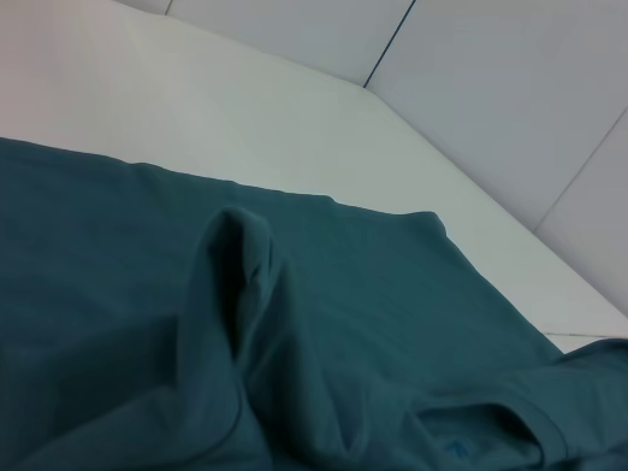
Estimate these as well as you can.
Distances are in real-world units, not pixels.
Q: How far would I have to move to get from pixel (623, 19) to pixel (403, 54) in a straight line? Tell me briefly.
A: Approximately 33.8 cm.
Q: How far is pixel (469, 123) from where the picture was taken? Tell me briefly.
A: It's roughly 106.1 cm from the lens.
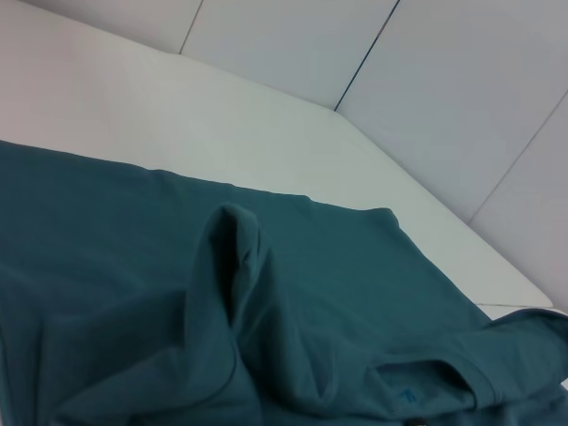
Q: How far would I have to move to get from pixel (269, 59) to pixel (443, 227) in a straight line? Tell me briefly.
A: Approximately 43.3 cm.
Q: How far is pixel (415, 74) from where the picture was taken? Tell me briefly.
A: It's roughly 106.6 cm from the lens.
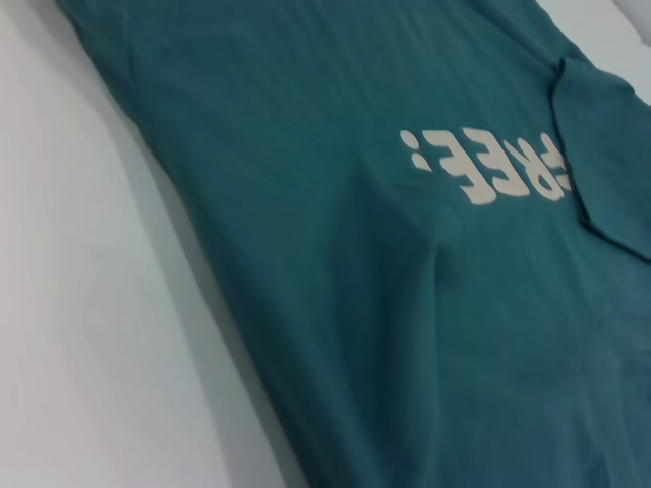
Q: How far would I have to move to get from pixel (343, 163) to pixel (510, 323) in a straight line? Tell me briefly.
A: Approximately 11.0 cm.
Q: How far is pixel (375, 350) from where the picture was taken? Tell me briefly.
A: It's roughly 23.4 cm from the lens.
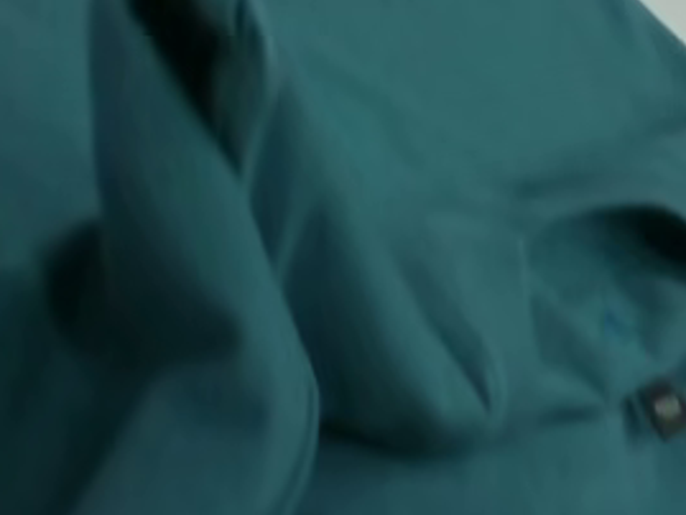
Q: How far would I have to move to get from pixel (409, 113) to pixel (679, 220) in a straight line? Tell me briefly.
A: Approximately 9.2 cm.
Q: How far is pixel (409, 113) from where the picture was taken? Tell me briefly.
A: It's roughly 47.6 cm from the lens.
